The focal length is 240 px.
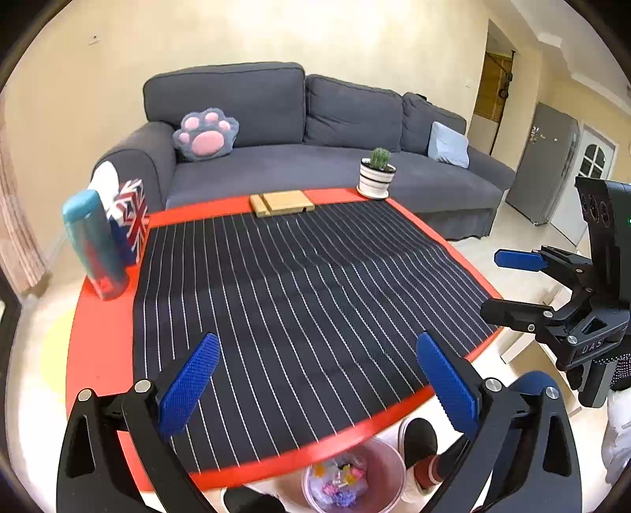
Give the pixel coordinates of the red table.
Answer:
(98, 336)

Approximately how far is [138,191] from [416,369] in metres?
0.543

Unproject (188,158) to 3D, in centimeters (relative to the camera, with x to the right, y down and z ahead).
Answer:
(-53.1, -44.4, 82.2)

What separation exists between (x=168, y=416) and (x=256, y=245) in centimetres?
36.3

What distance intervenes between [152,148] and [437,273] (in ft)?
2.573

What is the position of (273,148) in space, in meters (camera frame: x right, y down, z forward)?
(-0.212, -0.559, 1.031)

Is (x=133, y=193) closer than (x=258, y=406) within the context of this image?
No

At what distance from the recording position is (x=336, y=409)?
21.9 centimetres

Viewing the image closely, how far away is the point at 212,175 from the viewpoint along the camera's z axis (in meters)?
0.724

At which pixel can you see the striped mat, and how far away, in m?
(300, 307), 0.317 m

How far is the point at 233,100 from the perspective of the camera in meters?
0.837

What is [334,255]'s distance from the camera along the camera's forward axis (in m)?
0.411

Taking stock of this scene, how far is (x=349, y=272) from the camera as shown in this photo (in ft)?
1.244

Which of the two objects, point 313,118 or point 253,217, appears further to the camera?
point 313,118

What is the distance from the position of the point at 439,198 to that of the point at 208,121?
1.116m

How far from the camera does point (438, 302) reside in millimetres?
356

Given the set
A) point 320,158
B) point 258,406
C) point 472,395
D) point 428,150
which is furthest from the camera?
point 428,150

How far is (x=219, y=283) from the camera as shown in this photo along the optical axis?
0.324 m

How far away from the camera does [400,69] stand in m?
1.292
